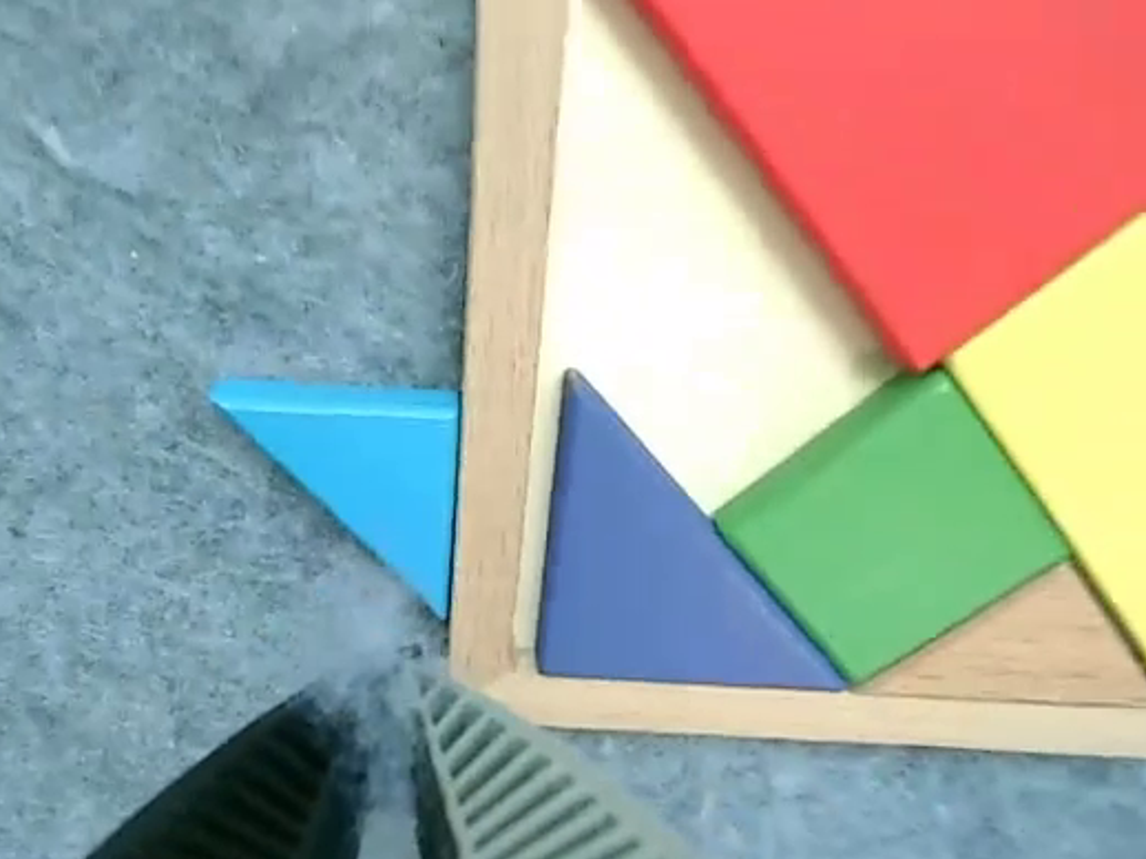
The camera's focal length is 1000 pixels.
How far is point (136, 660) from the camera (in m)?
0.17
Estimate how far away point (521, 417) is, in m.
0.14
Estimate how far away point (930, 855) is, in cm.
17.8
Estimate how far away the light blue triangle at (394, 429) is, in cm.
14.7
